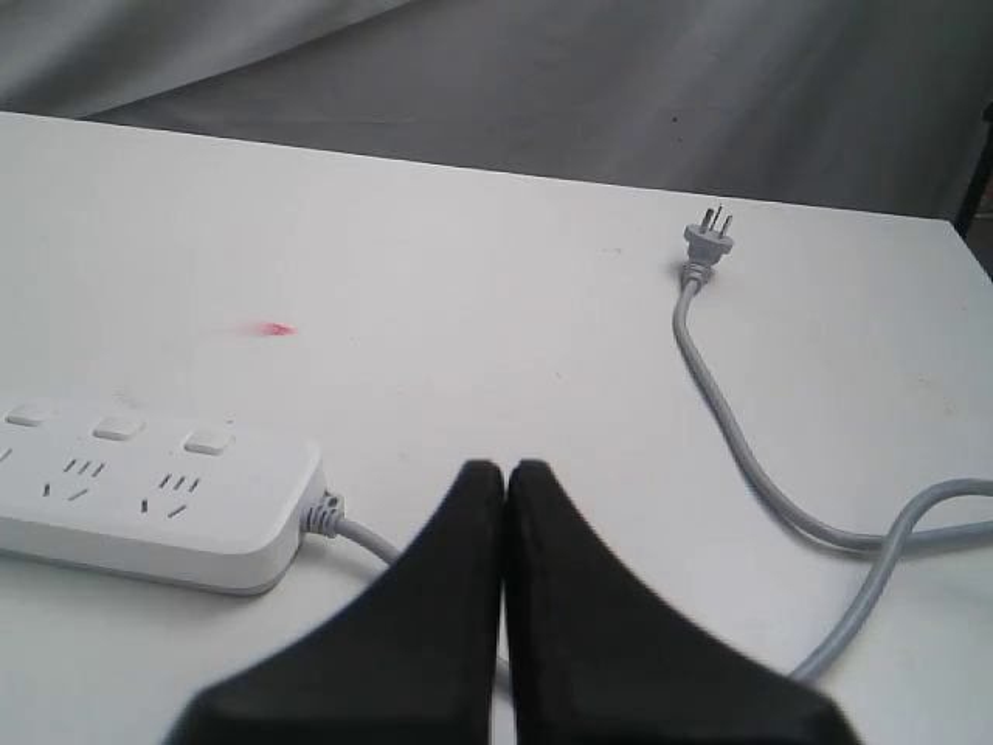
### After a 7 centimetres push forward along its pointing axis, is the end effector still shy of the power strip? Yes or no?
Yes

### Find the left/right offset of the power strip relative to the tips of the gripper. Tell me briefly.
Measured sideways from the fingers, the position of the power strip is 11.6 centimetres left.

